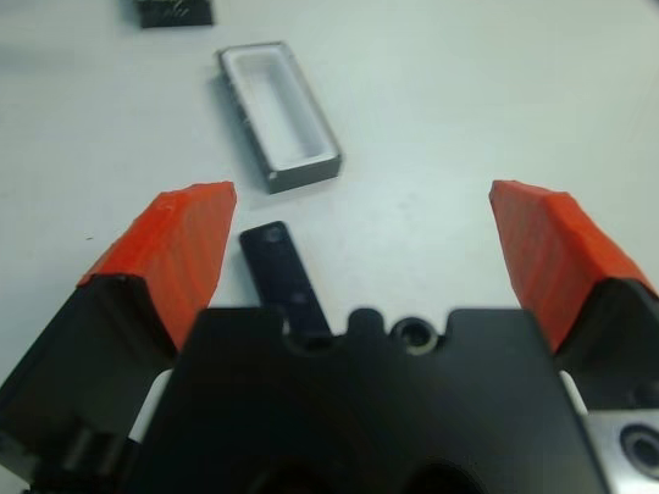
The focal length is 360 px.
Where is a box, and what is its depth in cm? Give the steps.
Location: (278, 115)
Edge pixels: (245, 126), (315, 99)
Span in pixels = √((315 − 245)² + (126 − 99)²) = 75 px
Physical span ≈ 4.8 cm
Distance from the camera = focal length × physical span / span in pixels = 360 × 4.8 / 75 = 23.0 cm
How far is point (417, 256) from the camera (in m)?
0.230
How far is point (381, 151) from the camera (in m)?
0.258
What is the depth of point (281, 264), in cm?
19.3
